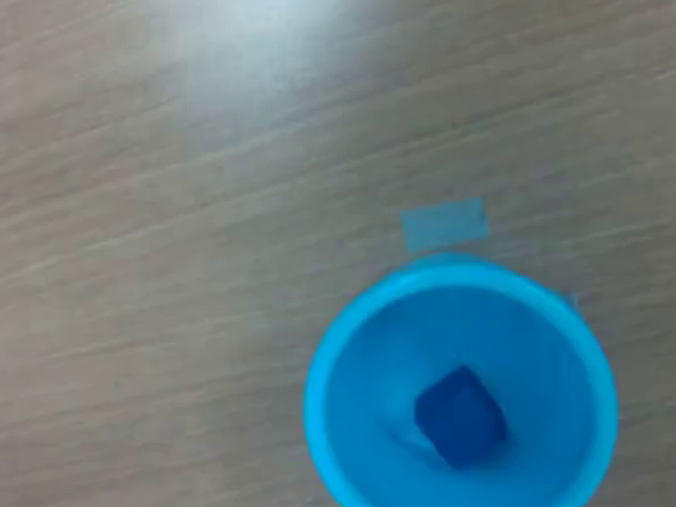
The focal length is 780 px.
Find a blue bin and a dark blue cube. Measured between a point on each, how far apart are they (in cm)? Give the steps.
Blue bin: pixel (451, 314), depth ~ 31.3 cm
Dark blue cube: pixel (460, 416), depth ~ 29.4 cm
Difference in the image plane ~ 3.7 cm
Depth difference = 31.3 - 29.4 = 1.9 cm
Distance = sqrt(difference in the image plane**2 + depth difference**2) = sqrt(3.7**2 + 1.9**2) = 4.2 cm
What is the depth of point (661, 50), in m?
0.293
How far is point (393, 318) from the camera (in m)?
0.313
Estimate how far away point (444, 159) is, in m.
0.308
